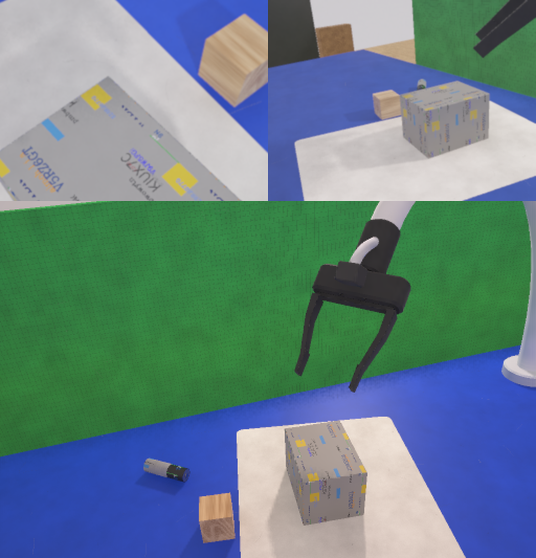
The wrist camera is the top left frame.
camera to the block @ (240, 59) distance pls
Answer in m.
About 0.304 metres.
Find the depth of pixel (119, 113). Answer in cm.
About 23.6 centimetres.
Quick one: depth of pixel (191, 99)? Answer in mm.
About 334 millimetres.
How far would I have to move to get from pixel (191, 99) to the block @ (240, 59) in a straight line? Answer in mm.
About 51 millimetres.
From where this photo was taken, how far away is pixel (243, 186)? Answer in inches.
About 11.5 inches.
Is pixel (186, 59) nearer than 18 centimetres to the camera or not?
No.
